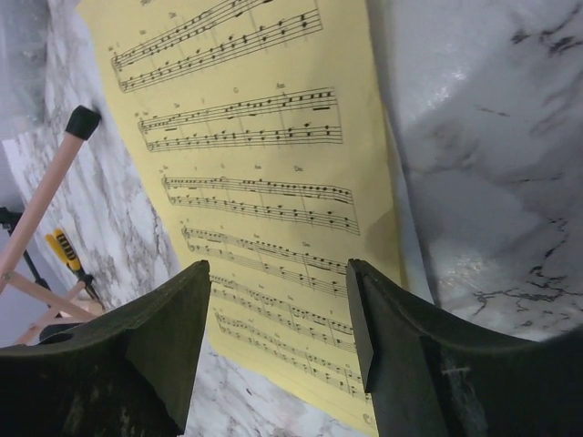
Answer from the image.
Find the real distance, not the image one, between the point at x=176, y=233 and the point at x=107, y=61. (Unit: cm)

13.4 centimeters

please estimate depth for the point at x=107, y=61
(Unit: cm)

24.0 centimeters

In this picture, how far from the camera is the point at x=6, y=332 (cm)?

86.6 centimeters

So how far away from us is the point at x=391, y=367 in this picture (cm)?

8.8 centimeters

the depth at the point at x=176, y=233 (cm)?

29.4 centimeters

